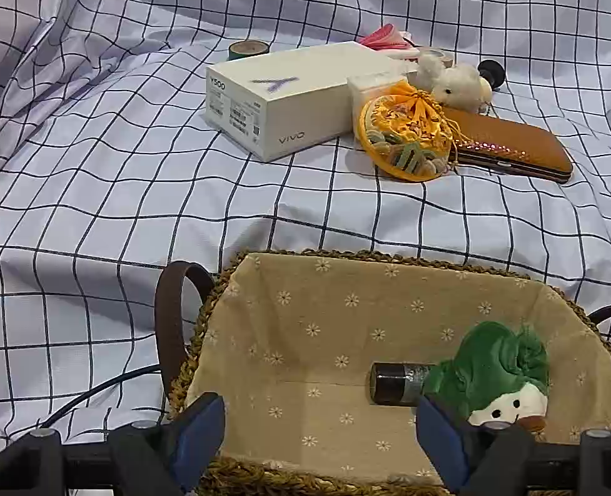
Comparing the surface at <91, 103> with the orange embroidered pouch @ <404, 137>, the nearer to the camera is the orange embroidered pouch @ <404, 137>.
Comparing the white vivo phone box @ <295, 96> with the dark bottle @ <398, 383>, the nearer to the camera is the dark bottle.
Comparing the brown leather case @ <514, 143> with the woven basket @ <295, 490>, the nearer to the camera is the woven basket.
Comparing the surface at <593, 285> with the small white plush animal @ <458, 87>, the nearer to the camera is the surface at <593, 285>.
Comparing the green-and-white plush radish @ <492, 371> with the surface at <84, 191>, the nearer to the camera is the green-and-white plush radish @ <492, 371>.
